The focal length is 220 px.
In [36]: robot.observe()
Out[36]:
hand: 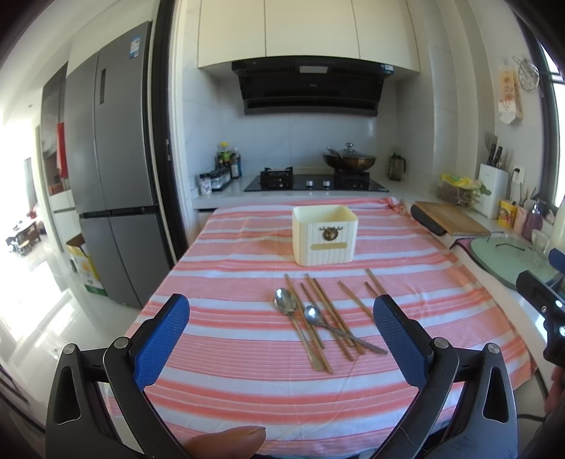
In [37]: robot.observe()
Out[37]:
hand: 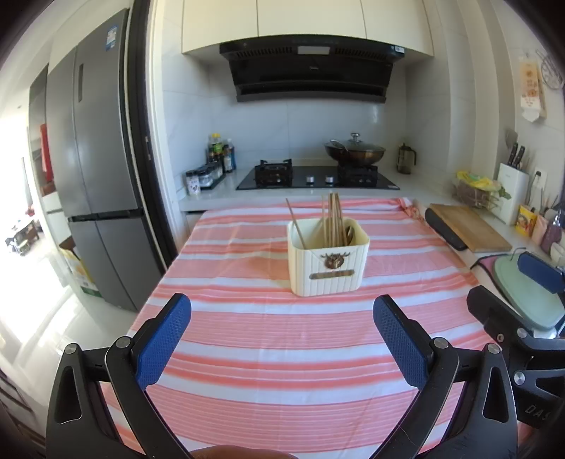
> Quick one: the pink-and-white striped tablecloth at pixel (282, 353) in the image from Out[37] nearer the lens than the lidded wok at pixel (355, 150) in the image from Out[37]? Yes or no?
Yes.
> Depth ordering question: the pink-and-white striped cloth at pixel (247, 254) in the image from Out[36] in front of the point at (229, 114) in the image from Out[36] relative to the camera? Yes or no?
Yes.
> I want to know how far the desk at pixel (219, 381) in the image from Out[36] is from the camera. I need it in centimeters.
The depth is 27.1cm.
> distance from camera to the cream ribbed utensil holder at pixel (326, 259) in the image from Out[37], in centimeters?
I'd estimate 40.5cm.
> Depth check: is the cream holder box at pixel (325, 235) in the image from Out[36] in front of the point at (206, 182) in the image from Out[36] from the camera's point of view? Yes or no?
Yes.
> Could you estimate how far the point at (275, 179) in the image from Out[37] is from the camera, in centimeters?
Looks like 104.1cm.
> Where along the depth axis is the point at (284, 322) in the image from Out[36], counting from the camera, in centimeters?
Estimated at 39.3cm.
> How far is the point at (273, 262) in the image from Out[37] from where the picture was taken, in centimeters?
Roughly 56.2cm from the viewpoint.
